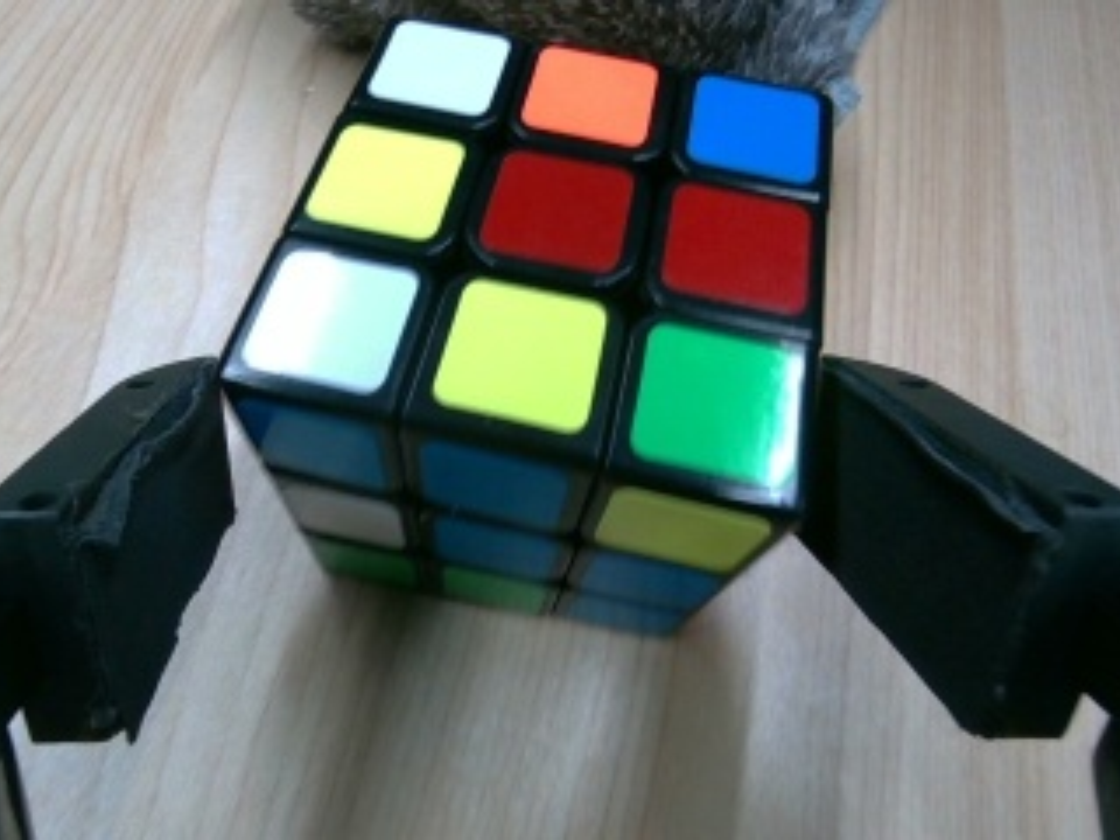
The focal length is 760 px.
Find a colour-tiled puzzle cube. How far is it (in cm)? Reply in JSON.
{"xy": [519, 355], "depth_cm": 7.3}
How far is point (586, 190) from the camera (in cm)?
8.2
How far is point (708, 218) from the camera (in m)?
0.081
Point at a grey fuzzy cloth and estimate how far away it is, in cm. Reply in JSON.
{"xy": [789, 43], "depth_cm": 13.5}
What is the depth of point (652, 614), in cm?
10.3
